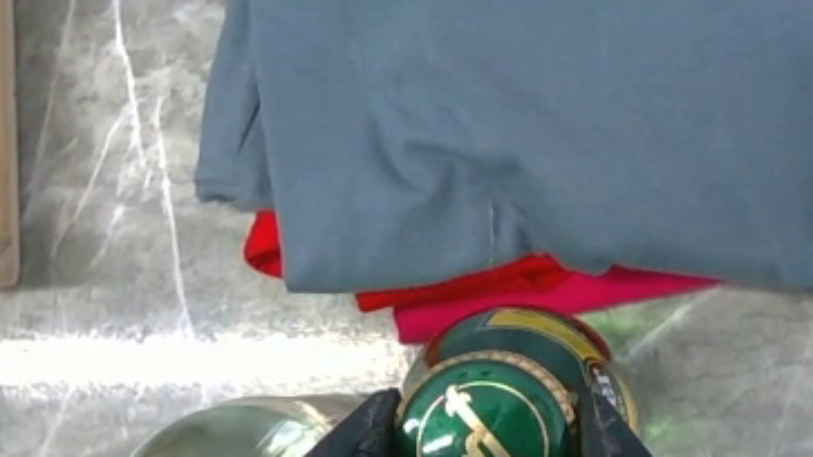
<question>If this photo were printed and then turned round through a half circle, which side would the beverage bottle at (220, 451) be on, left or right?</question>
<answer>Right.</answer>
<question>Would moving the gripper rightward in the image take it from the beverage bottle at (220, 451) toward the green-capped bottle at (489, 451)?</question>
<answer>Yes.</answer>
<question>To turn away from the grey cloth at (713, 25), should the wrist camera pan left or right?</question>
<answer>Left.</answer>
